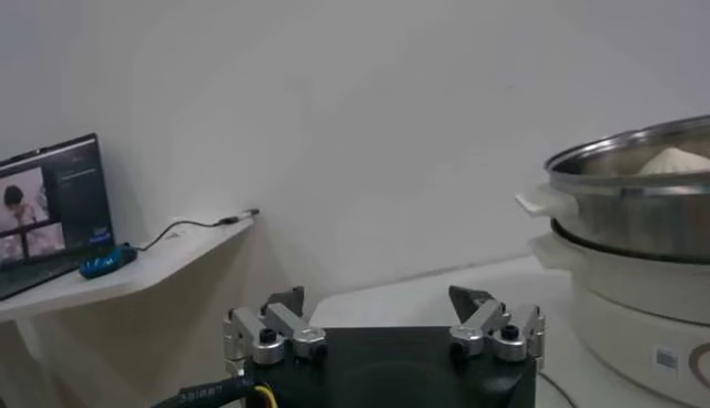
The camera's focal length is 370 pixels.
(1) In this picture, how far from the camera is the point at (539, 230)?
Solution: 70.2 cm.
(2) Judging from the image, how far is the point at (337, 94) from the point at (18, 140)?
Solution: 73.9 cm.
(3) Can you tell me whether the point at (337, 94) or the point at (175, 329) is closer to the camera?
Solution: The point at (337, 94).
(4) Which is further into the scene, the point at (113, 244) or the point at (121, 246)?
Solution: The point at (113, 244).
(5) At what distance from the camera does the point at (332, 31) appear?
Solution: 67.6 cm.
